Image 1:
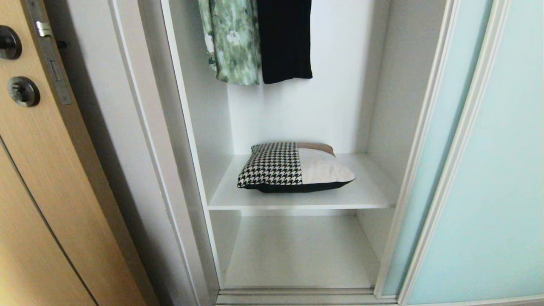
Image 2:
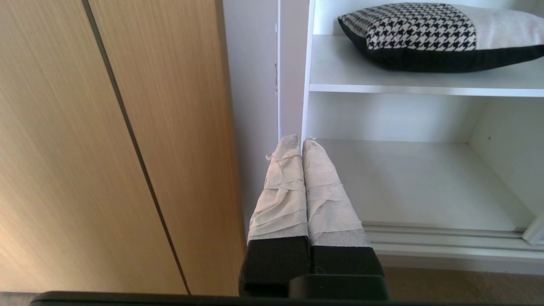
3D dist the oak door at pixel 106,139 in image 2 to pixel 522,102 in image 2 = 118.7 cm
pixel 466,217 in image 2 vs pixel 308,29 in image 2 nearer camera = pixel 308,29 in image 2
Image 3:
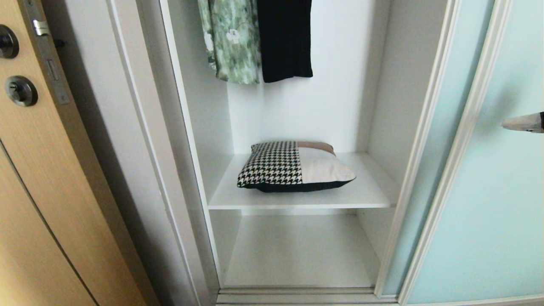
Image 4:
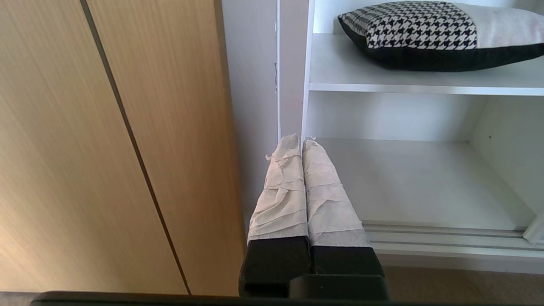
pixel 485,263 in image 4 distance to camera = 83.7 cm
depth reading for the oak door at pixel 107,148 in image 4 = 41.3 cm
